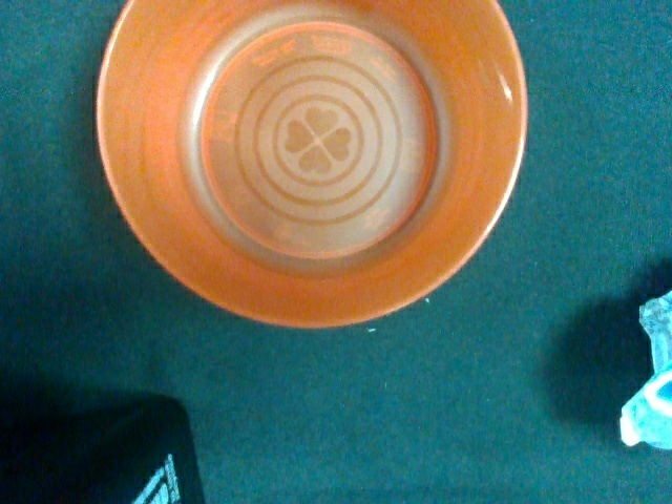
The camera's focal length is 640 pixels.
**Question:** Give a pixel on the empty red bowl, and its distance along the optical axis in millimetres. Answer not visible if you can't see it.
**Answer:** (312, 158), 222 millimetres

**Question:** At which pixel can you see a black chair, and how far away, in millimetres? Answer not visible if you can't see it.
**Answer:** not visible

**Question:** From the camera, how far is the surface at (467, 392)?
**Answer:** 226 millimetres

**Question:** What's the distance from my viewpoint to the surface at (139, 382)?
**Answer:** 227 millimetres

